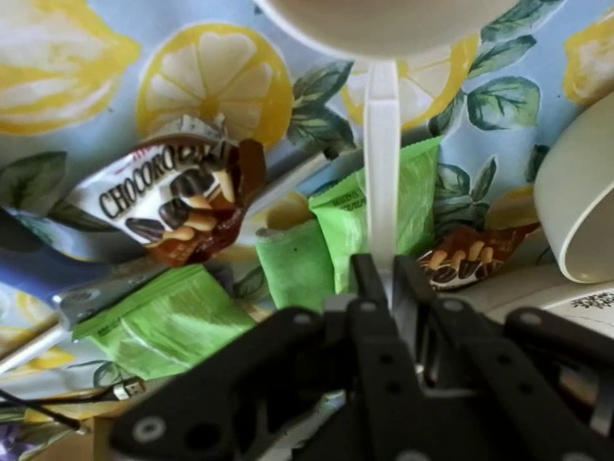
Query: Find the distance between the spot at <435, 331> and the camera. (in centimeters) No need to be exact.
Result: 12cm
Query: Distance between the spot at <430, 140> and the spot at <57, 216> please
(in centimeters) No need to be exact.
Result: 20cm
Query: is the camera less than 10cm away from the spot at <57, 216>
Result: nope
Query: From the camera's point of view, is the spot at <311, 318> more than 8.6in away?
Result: nope
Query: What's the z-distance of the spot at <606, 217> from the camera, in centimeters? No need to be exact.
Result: 33cm
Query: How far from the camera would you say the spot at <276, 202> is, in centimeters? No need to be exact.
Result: 27cm
